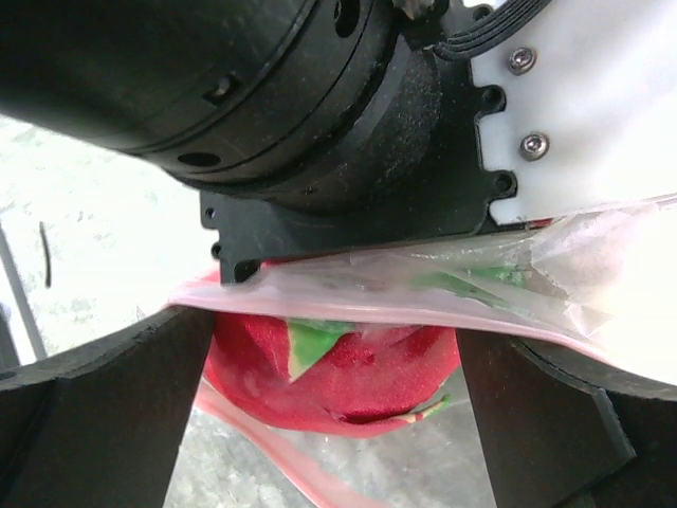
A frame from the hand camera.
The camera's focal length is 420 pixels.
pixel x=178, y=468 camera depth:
227 millimeters
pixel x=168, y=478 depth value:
113 millimeters
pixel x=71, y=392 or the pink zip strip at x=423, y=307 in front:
Pixel x=71, y=392
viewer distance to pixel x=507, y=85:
91 millimeters
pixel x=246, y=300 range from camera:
117 millimeters
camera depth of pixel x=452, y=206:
95 millimeters
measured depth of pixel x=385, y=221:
101 millimeters
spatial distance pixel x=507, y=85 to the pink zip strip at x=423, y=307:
58 millimeters
